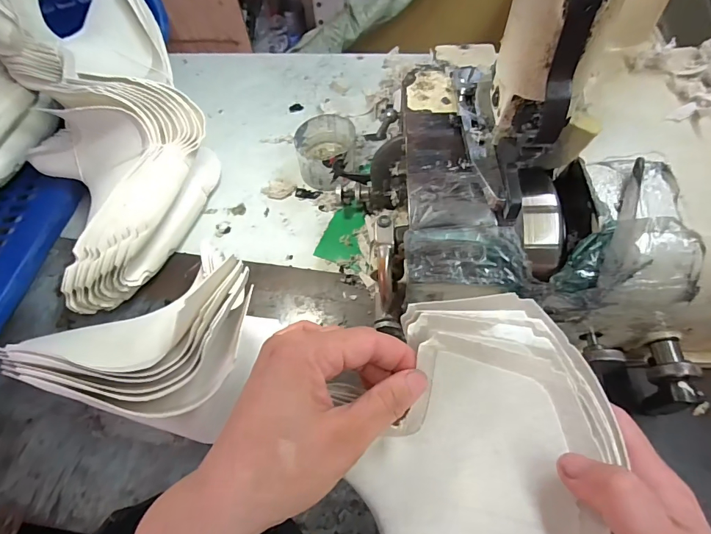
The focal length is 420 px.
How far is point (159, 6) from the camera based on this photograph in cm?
59.7

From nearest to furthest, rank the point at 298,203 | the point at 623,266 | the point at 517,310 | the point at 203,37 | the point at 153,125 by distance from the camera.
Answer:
the point at 517,310 < the point at 623,266 < the point at 153,125 < the point at 298,203 < the point at 203,37

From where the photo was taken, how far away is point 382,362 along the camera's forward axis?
0.22m

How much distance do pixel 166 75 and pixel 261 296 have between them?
0.30m

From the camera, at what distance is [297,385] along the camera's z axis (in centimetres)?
18.6

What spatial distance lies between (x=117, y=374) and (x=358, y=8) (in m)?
0.87

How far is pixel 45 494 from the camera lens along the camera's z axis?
1.114 feet

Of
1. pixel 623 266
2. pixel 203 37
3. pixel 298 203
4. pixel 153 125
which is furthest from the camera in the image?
pixel 203 37

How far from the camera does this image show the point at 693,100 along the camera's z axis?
327 mm

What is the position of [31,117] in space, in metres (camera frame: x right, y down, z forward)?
(-0.377, -0.174, 0.483)

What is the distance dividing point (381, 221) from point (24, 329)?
373 millimetres

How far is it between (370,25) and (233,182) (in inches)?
23.49

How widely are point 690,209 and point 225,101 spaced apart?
0.54 meters

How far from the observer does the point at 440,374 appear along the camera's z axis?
0.738 ft

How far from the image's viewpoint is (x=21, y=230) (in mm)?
459

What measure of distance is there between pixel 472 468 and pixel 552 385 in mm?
59

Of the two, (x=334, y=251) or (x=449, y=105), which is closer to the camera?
(x=449, y=105)

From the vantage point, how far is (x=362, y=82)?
1.875 ft

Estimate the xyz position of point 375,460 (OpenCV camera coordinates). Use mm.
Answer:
(11, 105, 227)

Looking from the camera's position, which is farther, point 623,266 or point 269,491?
point 623,266

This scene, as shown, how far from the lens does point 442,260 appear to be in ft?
0.94

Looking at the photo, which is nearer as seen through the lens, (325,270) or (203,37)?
(325,270)

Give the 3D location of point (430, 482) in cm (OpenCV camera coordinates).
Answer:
(3.8, 10.9, 21.1)
